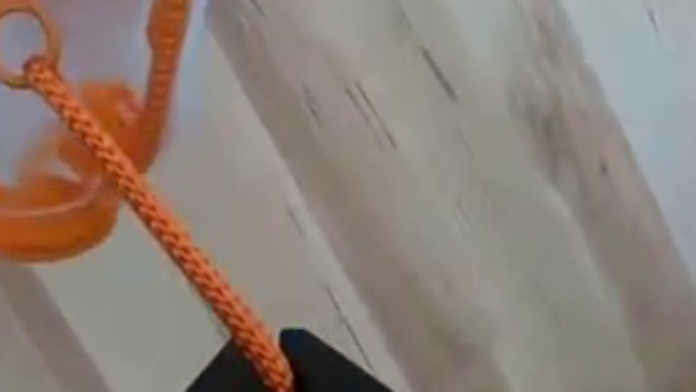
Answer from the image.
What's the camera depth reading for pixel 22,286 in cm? roughly 21 cm
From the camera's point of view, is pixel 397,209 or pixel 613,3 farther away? pixel 613,3
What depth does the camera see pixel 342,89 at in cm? roughly 27 cm
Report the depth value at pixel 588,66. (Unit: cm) roughly 32 cm
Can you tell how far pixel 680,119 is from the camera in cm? roughly 34 cm
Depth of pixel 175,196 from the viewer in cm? roughly 23 cm
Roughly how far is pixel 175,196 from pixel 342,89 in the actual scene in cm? roughly 7 cm
